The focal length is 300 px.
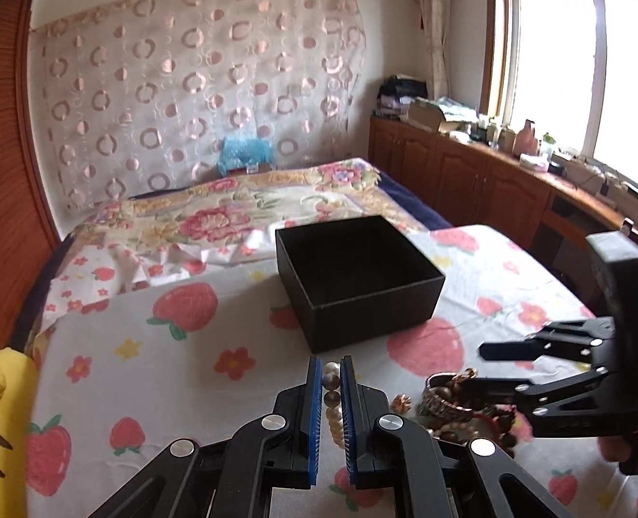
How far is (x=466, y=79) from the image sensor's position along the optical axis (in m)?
1.615

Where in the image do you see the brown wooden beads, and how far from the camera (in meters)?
(457, 433), 0.163 meters

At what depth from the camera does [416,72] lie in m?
1.929

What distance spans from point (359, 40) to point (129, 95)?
5.300 feet

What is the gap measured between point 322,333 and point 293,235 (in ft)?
0.401

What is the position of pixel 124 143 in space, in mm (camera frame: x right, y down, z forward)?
(-1277, -796, 1542)

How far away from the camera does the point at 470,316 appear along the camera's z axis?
0.284 metres

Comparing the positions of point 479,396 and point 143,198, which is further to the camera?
point 143,198

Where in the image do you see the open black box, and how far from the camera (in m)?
(361, 282), 0.319 m

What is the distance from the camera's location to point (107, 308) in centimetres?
28.6

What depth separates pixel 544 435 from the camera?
0.109 metres

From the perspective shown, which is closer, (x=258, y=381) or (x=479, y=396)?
(x=479, y=396)

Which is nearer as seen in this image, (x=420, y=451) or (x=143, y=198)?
(x=420, y=451)

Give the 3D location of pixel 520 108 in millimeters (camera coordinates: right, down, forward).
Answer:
(1312, -1057, 1445)

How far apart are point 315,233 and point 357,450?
0.269 m

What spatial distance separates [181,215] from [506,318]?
3.807 ft

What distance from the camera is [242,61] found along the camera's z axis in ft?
5.231

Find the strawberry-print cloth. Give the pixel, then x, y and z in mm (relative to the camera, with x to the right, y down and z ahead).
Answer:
(164, 373), at (-139, 97, 222)

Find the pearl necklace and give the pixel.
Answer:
[332, 407]

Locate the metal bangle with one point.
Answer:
(447,397)

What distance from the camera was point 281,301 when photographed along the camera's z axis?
0.992 ft

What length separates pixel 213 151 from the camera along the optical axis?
1.863 meters
